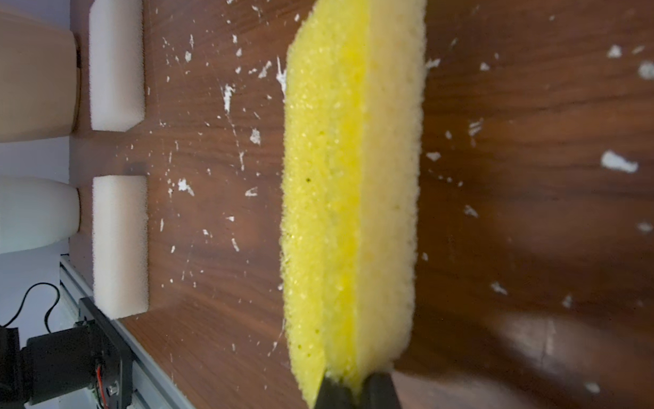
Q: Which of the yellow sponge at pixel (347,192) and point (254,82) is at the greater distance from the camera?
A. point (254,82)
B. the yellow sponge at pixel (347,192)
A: A.
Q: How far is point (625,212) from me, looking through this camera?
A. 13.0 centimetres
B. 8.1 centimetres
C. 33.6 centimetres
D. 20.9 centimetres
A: B.
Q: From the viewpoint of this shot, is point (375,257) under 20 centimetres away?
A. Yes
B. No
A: A.
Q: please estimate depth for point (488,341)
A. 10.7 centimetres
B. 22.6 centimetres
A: A.
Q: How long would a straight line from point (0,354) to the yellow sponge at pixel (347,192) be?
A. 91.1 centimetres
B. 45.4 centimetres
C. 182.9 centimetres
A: B.
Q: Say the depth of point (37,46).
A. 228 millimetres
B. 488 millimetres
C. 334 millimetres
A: B.
